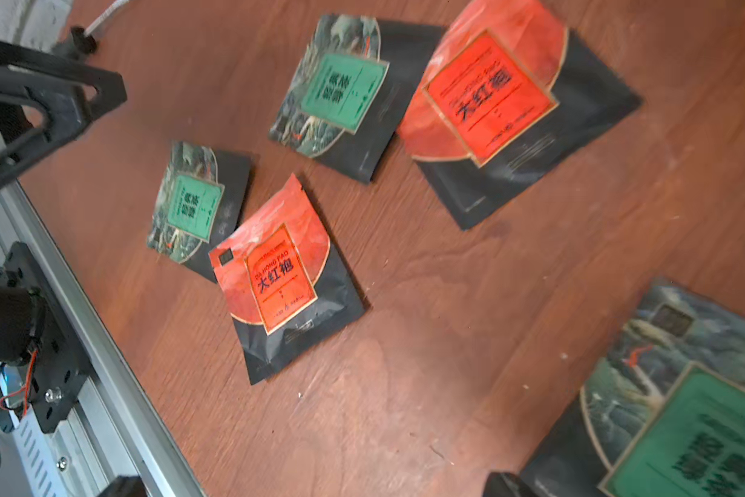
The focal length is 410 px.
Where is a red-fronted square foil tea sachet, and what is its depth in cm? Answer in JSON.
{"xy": [519, 96], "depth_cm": 18.0}
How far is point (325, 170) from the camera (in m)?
0.23
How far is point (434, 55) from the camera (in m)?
0.20
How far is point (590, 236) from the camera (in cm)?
15.8
